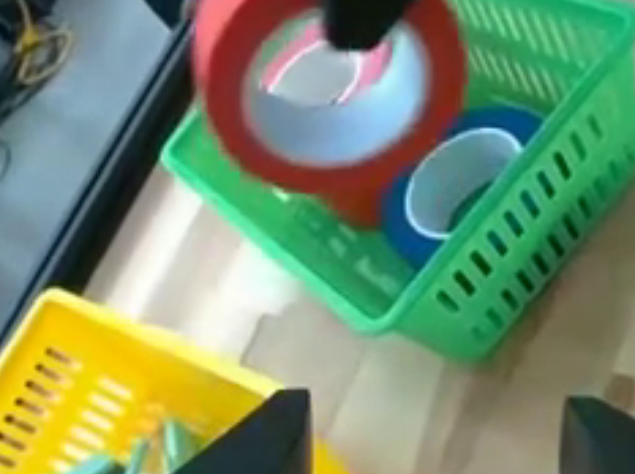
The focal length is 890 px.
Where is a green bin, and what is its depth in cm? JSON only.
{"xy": [551, 34], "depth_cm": 26.8}
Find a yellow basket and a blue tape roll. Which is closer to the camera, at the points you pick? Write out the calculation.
Yellow basket: at (91, 377), depth ≈ 34.8 cm
Blue tape roll: at (431, 197), depth ≈ 28.9 cm
Comparison: 28.9 < 34.8
Closer: blue tape roll
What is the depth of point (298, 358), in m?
0.33
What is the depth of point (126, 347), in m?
0.33
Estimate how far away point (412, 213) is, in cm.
28.5
